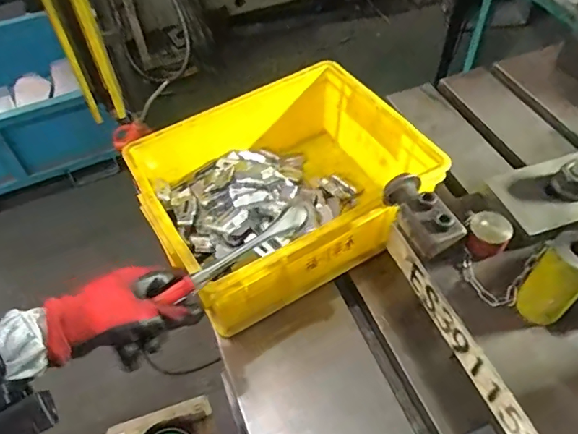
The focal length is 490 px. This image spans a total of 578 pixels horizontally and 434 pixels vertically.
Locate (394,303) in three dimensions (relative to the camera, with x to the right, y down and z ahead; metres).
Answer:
(0.133, 0.109, 0.624)

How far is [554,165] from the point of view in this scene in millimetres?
552

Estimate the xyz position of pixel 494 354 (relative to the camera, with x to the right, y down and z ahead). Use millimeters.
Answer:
(182, 122, 443)

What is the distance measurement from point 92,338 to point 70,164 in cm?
190.3

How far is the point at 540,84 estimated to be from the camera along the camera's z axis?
91.7 centimetres

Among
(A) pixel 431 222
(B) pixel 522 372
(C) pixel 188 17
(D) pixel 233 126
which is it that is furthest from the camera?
(C) pixel 188 17

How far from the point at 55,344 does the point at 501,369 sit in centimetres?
37.9

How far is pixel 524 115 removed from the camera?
0.83 metres

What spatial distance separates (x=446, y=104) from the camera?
2.762 ft

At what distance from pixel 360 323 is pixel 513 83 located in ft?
1.72

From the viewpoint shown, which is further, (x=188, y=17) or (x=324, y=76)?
(x=188, y=17)

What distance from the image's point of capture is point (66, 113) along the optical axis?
71.71 inches

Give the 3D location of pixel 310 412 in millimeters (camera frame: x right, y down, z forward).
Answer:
(23, 219, 548)

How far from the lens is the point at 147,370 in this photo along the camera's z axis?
1585mm

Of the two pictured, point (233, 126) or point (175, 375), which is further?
point (175, 375)

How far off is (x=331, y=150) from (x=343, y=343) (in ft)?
1.09

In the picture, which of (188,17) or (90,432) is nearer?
(90,432)

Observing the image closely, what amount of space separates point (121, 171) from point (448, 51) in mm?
1523

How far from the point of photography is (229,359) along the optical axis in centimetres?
57.5

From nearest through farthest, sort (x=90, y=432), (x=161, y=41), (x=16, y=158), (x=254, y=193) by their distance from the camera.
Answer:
(x=254, y=193) < (x=90, y=432) < (x=16, y=158) < (x=161, y=41)

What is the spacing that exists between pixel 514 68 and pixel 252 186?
60.6 cm

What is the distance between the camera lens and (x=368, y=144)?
717 millimetres

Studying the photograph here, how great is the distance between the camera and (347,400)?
55.6 centimetres
